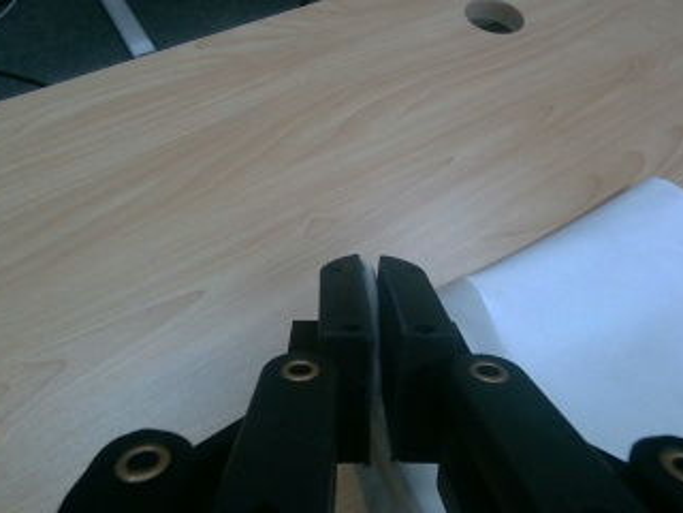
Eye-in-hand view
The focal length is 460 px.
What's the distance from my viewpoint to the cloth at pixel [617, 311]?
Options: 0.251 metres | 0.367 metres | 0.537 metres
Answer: 0.251 metres
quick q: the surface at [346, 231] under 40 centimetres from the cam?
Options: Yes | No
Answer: Yes
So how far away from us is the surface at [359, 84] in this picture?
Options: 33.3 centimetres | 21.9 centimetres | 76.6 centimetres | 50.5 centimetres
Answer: 33.3 centimetres
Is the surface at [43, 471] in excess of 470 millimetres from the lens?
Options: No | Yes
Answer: No
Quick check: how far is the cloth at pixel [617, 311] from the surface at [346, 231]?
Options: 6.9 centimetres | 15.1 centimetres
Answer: 15.1 centimetres
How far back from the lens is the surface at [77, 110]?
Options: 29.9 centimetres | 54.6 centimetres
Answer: 29.9 centimetres
